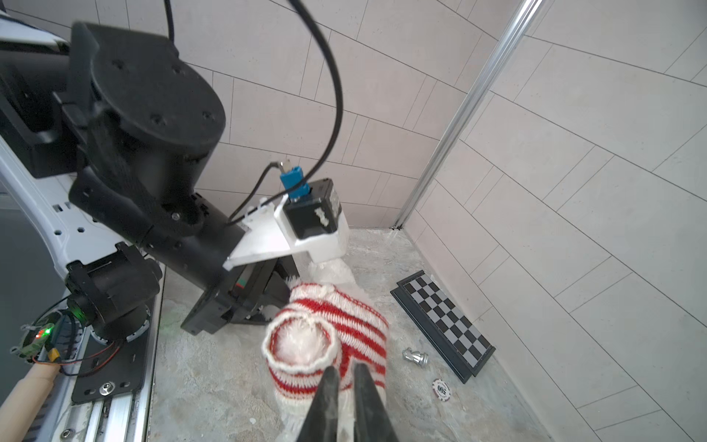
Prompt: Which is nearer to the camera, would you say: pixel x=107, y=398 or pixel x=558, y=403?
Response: pixel x=107, y=398

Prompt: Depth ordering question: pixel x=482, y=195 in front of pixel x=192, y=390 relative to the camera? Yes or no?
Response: No.

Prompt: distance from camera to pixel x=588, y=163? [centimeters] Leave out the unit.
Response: 50.6

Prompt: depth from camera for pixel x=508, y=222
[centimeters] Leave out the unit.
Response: 63.4

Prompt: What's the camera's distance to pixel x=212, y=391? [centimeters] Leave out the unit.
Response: 37.9

